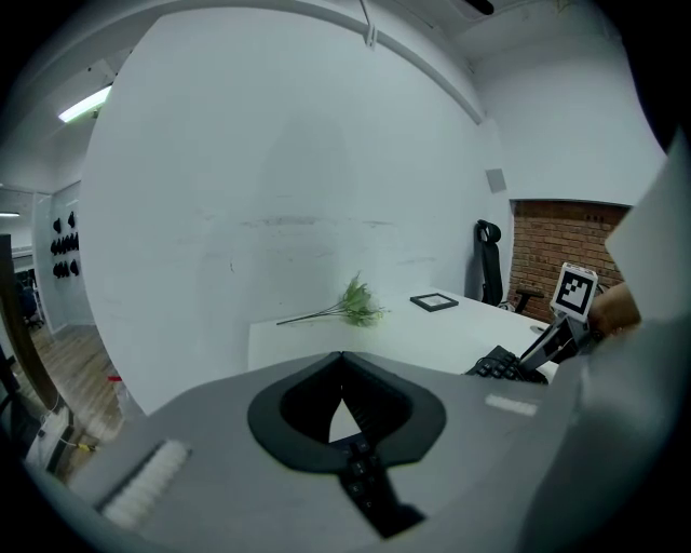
I need the actual distance from the spot at pixel [327, 123] to the spot at pixel [351, 342], not the on-screen one. Answer in centimeters. Return JSON. -> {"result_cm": 66.1}
I want the one farther from the camera, the spot at pixel [388, 147] or the spot at pixel [470, 235]. Return JSON. -> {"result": "spot at pixel [470, 235]"}
Length of the straight line joining the spot at pixel [470, 235] and the spot at pixel [229, 194]? Answer in centimeters. Return JSON. -> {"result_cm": 131.6}
Need depth of the spot at pixel [464, 354] from the camera. Answer in centimeters. Return JSON. -> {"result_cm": 29.9}
Of the spot at pixel [229, 194] and the spot at pixel [327, 123], which is a longer way from the camera? Return JSON. -> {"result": "spot at pixel [327, 123]"}
does the camera sit more than 70 cm from the spot at pixel [404, 338]
Return JSON. -> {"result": false}
How far is the spot at pixel [464, 354] from the spot at pixel [404, 338]? Answer in centimeters. Return JSON. -> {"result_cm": 14.9}
